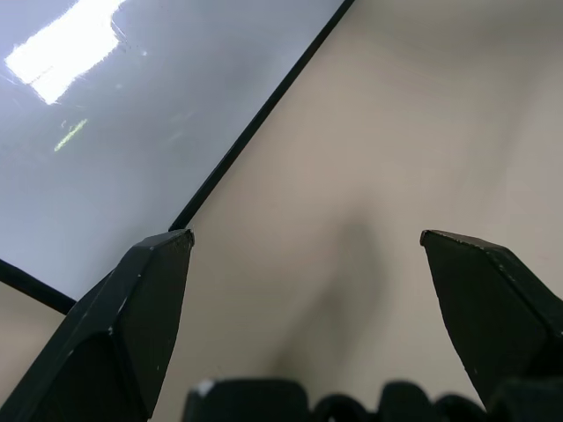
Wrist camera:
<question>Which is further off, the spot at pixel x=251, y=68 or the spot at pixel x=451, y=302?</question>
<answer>That would be the spot at pixel x=251, y=68.</answer>
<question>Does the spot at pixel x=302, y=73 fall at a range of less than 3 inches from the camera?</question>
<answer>no</answer>
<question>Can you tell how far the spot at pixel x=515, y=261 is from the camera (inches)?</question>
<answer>About 3 inches.</answer>
